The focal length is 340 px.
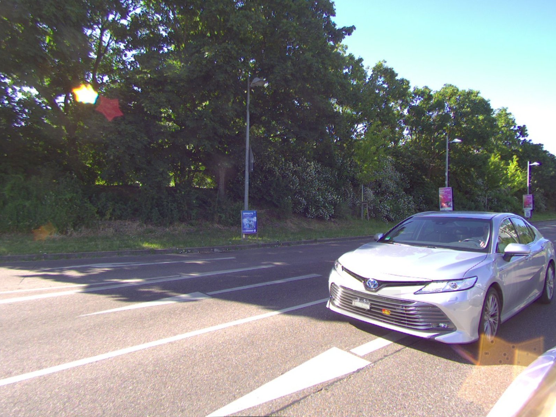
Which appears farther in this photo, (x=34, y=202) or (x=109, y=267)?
(x=34, y=202)

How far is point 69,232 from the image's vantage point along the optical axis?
11.6 m

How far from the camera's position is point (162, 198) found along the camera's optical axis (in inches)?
576

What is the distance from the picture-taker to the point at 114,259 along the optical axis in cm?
925

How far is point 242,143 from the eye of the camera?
1504cm

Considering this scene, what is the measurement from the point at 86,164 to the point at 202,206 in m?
5.53

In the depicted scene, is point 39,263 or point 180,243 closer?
point 39,263

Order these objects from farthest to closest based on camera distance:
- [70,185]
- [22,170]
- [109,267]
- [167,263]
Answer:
[22,170], [70,185], [167,263], [109,267]

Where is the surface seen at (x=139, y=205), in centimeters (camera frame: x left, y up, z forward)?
(614, 12, 1482)

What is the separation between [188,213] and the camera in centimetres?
1501

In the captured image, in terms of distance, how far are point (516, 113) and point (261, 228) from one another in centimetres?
4942

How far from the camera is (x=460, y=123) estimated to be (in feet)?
93.3

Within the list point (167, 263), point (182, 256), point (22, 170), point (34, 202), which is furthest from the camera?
point (22, 170)

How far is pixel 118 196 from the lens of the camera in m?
14.0

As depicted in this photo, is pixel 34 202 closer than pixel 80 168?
Yes

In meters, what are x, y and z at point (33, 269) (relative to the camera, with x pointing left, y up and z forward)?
(5.57, -1.35, 7.51)

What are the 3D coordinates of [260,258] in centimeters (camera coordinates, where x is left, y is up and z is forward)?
(51, -139, 1005)

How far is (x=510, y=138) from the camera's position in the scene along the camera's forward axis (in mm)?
52841

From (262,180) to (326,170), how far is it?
563cm

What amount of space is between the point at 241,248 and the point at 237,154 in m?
4.22

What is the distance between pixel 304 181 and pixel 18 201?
14.2m

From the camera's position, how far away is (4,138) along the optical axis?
533 inches

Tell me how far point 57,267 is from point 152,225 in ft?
19.7
